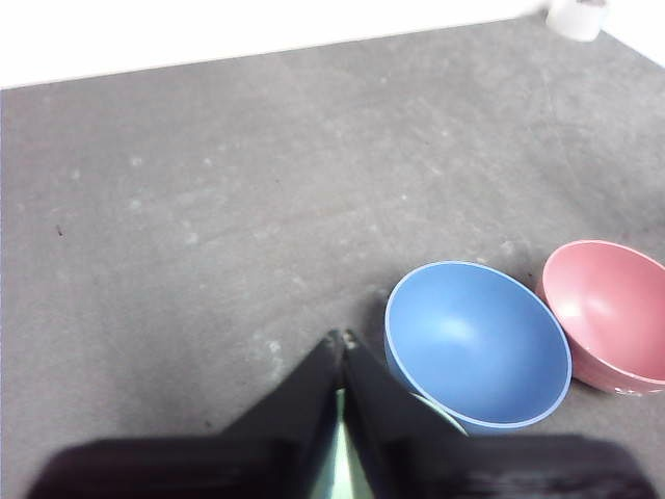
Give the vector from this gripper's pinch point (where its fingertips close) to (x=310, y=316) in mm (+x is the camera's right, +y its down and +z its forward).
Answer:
(-30, 38, 330)

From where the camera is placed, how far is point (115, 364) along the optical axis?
40.9 cm

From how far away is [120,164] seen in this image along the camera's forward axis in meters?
0.577

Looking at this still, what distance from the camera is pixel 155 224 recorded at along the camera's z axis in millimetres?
520

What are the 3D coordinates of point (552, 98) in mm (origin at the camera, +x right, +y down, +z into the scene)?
(357, -257, 800)

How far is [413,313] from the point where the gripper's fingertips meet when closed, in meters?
0.315

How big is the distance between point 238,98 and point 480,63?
44.6cm

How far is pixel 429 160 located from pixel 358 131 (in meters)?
0.111

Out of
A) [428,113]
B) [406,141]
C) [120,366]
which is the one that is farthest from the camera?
[428,113]

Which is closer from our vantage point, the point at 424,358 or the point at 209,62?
the point at 424,358

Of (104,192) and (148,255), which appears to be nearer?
(148,255)

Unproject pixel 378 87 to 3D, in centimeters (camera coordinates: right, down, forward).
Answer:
(6.2, -26.3, 76.6)

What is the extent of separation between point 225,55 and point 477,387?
2.094 feet

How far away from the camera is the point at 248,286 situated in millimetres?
479

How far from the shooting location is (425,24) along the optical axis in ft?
3.010

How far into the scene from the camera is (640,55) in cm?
95.1

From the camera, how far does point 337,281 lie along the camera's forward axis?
49.5 centimetres

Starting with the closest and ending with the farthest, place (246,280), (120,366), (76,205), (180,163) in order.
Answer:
(120,366), (246,280), (76,205), (180,163)

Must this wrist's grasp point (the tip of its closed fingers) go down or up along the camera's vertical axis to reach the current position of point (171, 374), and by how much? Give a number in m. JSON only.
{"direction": "down", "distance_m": 0.080}

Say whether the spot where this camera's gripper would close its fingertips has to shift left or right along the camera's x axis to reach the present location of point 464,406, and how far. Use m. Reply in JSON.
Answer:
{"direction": "right", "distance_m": 0.107}

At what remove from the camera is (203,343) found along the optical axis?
1.410 feet

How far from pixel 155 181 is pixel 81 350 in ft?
0.747

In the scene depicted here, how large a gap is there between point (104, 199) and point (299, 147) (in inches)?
9.84

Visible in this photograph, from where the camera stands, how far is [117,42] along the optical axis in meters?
0.676

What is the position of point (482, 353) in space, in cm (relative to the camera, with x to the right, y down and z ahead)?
(13.3, 9.7, 44.1)

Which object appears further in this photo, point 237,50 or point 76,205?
point 237,50

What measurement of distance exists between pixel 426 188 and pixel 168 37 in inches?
17.58
